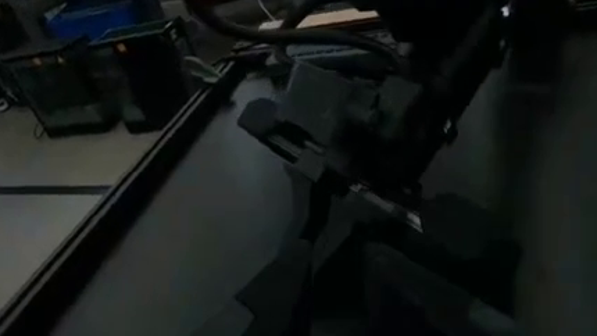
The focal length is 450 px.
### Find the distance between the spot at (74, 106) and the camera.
263.5 centimetres

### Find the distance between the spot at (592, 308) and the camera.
22.5 centimetres

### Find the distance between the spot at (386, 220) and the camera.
24.7 centimetres

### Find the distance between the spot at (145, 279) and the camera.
32.1 centimetres

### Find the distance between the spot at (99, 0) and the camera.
316.9 centimetres

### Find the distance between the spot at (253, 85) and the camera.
56.4 centimetres

